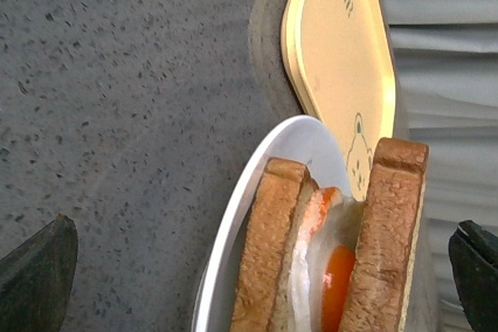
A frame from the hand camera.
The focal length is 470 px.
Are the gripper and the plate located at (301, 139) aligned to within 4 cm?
no
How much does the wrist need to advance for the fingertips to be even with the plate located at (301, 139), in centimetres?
The forward offset of the plate located at (301, 139) from the gripper's fingertips along the gripper's pointing direction is 11 cm.
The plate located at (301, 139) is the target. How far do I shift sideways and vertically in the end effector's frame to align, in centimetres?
To center the plate located at (301, 139) on the tool axis, the gripper moves 3 cm to the right and 4 cm down.
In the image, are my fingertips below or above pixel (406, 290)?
The fingertips appear above pixel (406, 290) in the image.
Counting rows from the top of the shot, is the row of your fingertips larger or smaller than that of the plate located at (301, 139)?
The row number is larger for the fingertips.
